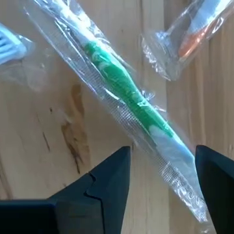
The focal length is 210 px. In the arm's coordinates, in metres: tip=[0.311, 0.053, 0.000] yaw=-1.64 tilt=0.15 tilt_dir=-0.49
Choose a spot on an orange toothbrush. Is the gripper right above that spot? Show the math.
Orange toothbrush: at (198, 29)
Going straight down, the gripper lands at: (165, 149)
Error right in the image ≈ 0.015 m
Error up in the image ≈ 0.061 m
Image right, in the arm's axes = (cos(yaw), sin(yaw)) = (cos(-1.64), sin(-1.64)) = (-0.069, -0.998)
Image up, in the arm's axes = (-sin(yaw), cos(yaw)) = (0.998, -0.069)
Move = error right × image right + error up × image up = 0.015 × (-0.069, -0.998) + 0.061 × (0.998, -0.069) = (0.060, -0.019) m
Target = tip + move = (0.311, 0.053) + (0.060, -0.019) = (0.371, 0.034) m
Length of the move = √(0.060² + (-0.019)²) = 0.063 m
Lined up (within 0.02 m)? 0.063 ≥ 0.02, so no
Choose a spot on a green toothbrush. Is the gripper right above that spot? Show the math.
Green toothbrush: at (123, 78)
Going straight down, the gripper lands at: (165, 149)
Error right in the image ≈ -0.022 m
Error up in the image ≈ 0.038 m
Image right, in the arm's axes = (cos(yaw), sin(yaw)) = (cos(-1.64), sin(-1.64)) = (-0.069, -0.998)
Image up, in the arm's axes = (-sin(yaw), cos(yaw)) = (0.998, -0.069)
Move = error right × image right + error up × image up = -0.022 × (-0.069, -0.998) + 0.038 × (0.998, -0.069) = (0.039, 0.019) m
Target = tip + move = (0.311, 0.053) + (0.039, 0.019) = (0.350, 0.072) m
Length of the move = √(0.039² + 0.019²) = 0.043 m
Lined up (within 0.02 m)? 0.043 ≥ 0.02, so no
